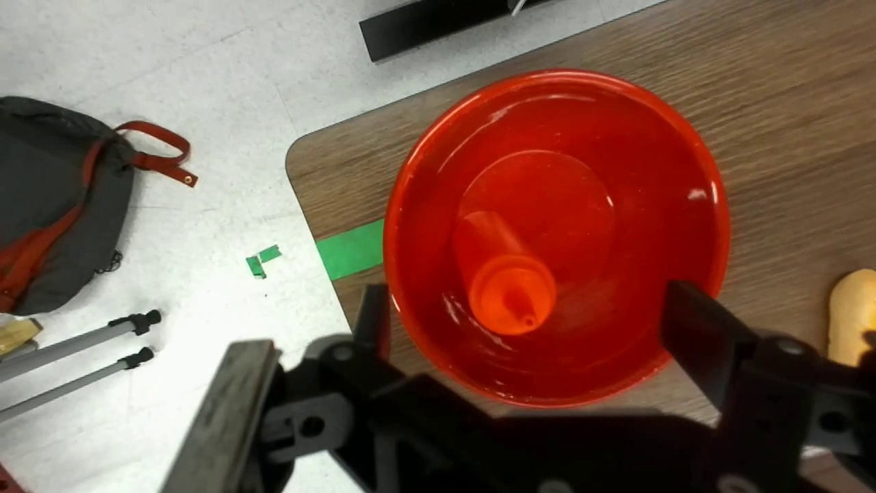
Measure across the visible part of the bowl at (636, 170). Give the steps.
Physical span: about 14.9 cm
Edges: (453, 378), (654, 96)
Span in pixels = sqrt((654 - 453)^2 + (378 - 96)^2) = 346 px
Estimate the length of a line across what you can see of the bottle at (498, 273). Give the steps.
Physical span: about 3.2 cm
Edges: (468, 301), (527, 248)
Span in pixels = sqrt((527 - 468)^2 + (301 - 248)^2) = 79 px
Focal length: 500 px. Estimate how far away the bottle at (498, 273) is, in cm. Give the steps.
Depth = focal length * physical span / span in pixels = 500 * 3.2 / 79 = 20.3 cm
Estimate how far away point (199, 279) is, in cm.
100.1
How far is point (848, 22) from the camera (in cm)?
26.2
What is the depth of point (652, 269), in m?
0.252
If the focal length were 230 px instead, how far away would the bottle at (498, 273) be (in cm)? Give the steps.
Depth = focal length * physical span / span in pixels = 230 * 3.2 / 79 = 9.3 cm
